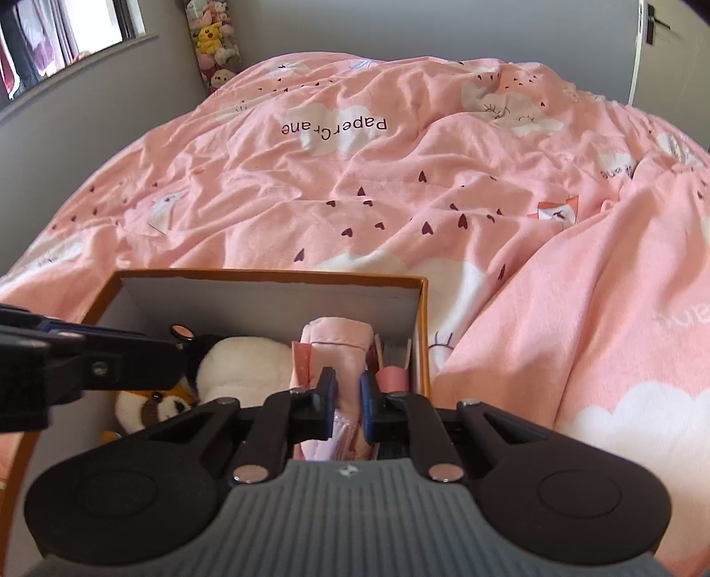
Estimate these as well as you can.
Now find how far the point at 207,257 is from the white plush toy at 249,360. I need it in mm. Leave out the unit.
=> 161
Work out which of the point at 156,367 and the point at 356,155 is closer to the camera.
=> point at 156,367
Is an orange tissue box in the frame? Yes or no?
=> no
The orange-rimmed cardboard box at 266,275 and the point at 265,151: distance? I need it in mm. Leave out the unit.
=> 345
